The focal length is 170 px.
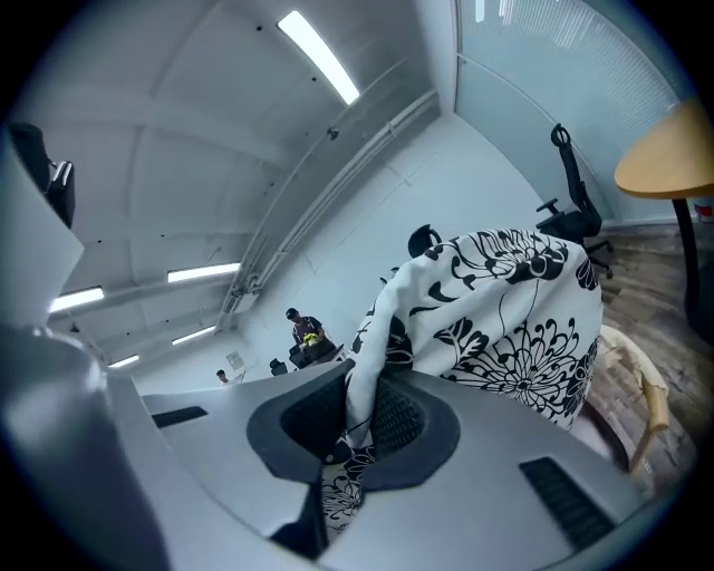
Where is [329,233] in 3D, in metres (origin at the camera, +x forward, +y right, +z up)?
(3.254, -0.591, 0.934)

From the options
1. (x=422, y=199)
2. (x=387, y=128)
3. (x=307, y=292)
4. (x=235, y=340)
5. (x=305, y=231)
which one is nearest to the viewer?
(x=387, y=128)

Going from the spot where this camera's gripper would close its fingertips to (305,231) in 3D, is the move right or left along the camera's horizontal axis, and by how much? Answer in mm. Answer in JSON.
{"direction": "left", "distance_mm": 1025}

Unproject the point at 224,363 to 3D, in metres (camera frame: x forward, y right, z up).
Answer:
(4.442, -4.502, -2.758)

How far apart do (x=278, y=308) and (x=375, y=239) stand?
3.180 meters

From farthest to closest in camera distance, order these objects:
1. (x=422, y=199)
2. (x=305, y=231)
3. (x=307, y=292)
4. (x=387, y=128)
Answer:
1. (x=307, y=292)
2. (x=305, y=231)
3. (x=422, y=199)
4. (x=387, y=128)

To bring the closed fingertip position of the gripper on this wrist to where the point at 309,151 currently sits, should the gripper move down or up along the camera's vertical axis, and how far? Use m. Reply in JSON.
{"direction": "up", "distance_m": 1.788}

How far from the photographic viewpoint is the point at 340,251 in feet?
10.555

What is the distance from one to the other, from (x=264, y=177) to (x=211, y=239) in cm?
156.6

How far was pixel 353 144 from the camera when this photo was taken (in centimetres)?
250.0

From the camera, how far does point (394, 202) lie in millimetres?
2649

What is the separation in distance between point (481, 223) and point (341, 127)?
2.633 meters

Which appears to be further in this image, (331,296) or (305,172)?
(331,296)

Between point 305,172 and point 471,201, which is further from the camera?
point 305,172

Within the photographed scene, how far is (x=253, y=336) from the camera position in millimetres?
5174

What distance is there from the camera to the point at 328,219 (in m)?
3.211

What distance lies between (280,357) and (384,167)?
5.577 m

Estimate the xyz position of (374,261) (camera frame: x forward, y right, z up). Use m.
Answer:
(2.973, 0.263, 0.341)

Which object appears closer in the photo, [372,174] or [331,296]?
[372,174]

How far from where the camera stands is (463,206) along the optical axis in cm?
216.5

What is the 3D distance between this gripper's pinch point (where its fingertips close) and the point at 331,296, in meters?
3.416

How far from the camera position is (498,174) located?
177.0 cm

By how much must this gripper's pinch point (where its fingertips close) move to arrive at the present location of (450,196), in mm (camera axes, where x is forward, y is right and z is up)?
(2124, 1379, 1324)

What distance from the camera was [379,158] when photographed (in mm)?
2612

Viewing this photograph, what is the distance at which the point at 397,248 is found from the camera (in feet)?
9.049

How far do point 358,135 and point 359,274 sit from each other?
250.8 cm

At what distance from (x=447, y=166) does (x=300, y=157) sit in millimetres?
2569
